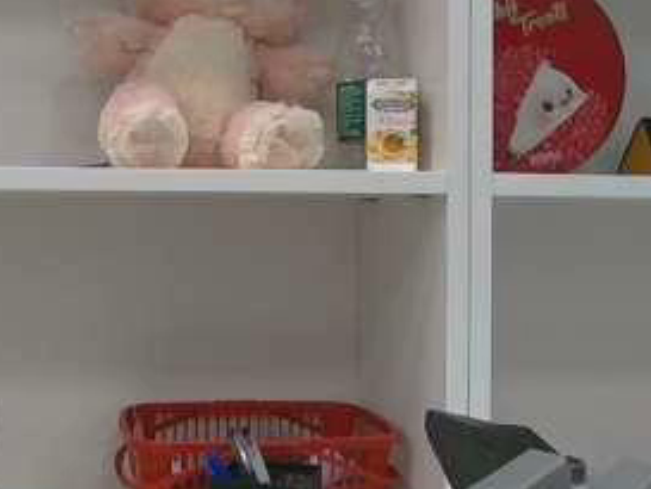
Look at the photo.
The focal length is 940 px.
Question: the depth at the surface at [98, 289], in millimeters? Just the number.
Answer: 941

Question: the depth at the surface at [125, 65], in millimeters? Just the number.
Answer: 853

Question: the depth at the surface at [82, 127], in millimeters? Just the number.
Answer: 931

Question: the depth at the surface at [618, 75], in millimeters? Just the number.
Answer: 1002

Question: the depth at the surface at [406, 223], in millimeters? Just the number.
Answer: 873

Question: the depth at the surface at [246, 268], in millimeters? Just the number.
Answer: 982

